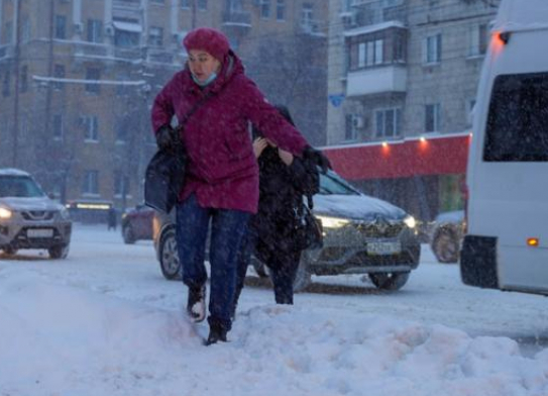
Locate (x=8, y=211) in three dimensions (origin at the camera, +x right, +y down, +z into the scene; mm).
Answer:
(-4576, 235, 20111)

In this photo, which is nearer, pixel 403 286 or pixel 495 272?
pixel 495 272

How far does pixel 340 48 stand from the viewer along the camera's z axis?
48.7m

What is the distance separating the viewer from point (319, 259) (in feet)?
43.4

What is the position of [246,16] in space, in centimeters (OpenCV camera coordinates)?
(-172, -1144, 7343)

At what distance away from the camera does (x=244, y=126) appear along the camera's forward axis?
651 cm

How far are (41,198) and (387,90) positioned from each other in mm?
24991

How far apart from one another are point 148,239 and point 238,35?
39839 millimetres

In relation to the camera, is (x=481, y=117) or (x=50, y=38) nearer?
(x=481, y=117)

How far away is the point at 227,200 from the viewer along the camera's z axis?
6478 mm

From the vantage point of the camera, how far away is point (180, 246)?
669cm

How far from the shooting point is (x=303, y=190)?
289 inches

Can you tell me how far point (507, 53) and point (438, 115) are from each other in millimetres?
33830

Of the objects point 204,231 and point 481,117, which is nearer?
point 204,231

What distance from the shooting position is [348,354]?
19.0 ft

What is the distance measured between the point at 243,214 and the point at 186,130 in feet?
1.87

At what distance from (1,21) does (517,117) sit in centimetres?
6699

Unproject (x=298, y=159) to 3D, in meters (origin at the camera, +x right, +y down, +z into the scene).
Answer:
(0.15, -0.24, 7.10)

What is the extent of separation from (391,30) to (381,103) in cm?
308

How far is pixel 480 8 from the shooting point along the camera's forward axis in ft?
133

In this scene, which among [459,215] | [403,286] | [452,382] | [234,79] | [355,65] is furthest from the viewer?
[355,65]

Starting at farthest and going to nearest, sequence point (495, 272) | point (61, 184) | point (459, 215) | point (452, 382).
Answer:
1. point (61, 184)
2. point (459, 215)
3. point (495, 272)
4. point (452, 382)

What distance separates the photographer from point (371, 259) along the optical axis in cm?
1346
